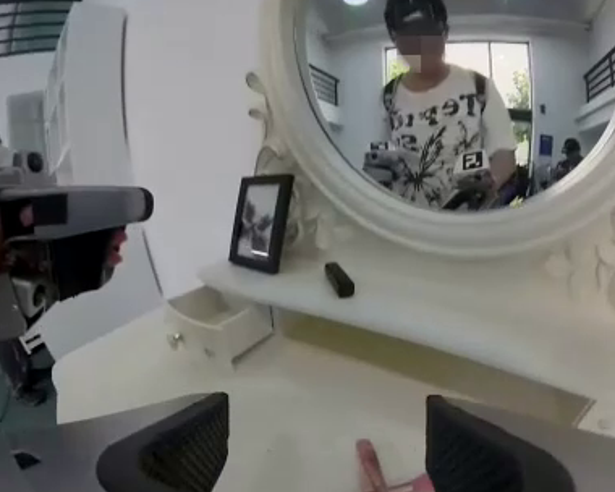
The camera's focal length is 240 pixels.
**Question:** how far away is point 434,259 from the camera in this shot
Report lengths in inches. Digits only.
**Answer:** 11.5

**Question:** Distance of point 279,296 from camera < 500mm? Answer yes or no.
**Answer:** yes

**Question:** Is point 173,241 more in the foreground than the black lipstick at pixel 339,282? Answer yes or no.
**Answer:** no

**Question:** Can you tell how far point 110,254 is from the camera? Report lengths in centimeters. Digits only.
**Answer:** 17.2

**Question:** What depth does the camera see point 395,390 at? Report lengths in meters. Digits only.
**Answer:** 0.245

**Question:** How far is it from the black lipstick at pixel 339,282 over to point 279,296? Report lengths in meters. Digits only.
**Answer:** 0.079

